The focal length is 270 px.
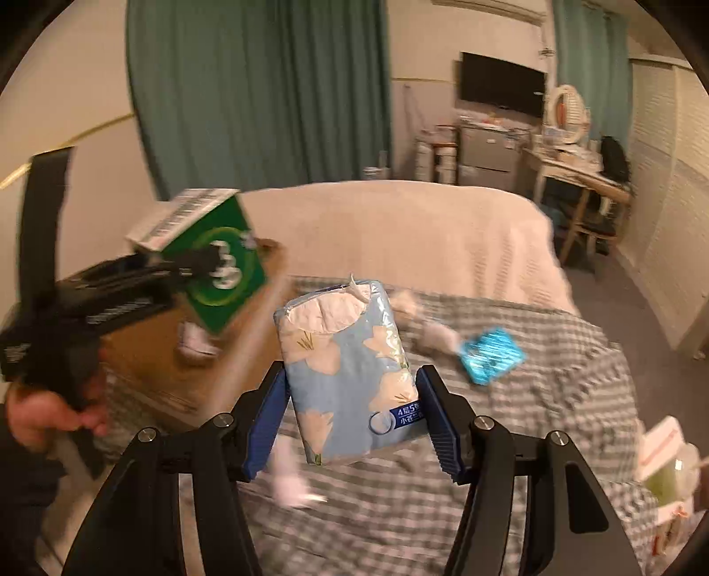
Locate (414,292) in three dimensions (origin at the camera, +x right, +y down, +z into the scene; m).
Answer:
(0.109, -0.008, 0.487)

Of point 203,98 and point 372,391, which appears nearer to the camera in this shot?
point 372,391

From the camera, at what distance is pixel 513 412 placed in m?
0.320

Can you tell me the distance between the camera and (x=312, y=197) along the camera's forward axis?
69.7 centimetres

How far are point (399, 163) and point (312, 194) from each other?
5.692ft

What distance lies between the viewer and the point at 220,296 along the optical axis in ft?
0.716

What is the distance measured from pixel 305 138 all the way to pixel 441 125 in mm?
1184

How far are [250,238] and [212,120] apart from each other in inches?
60.32

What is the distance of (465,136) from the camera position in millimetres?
1544

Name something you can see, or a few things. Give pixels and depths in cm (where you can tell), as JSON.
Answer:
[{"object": "light blue flowered tissue pack", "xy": [346, 368], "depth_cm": 9.7}, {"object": "cardboard box", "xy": [155, 355]}, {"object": "shiny blue blister pack", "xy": [492, 355], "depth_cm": 37.7}, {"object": "checked cloth", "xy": [565, 391], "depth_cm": 30.4}, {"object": "cream blanket", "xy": [399, 231], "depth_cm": 57.4}]

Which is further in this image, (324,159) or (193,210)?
(324,159)

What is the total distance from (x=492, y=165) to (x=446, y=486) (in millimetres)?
2014

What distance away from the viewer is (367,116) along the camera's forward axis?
195.0 cm

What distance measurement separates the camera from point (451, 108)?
1.698 meters

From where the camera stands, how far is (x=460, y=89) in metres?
1.555

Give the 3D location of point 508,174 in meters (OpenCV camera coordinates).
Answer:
(1.143, -0.910, 1.653)

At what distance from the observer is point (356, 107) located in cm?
191.4

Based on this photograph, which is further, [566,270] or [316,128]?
[316,128]
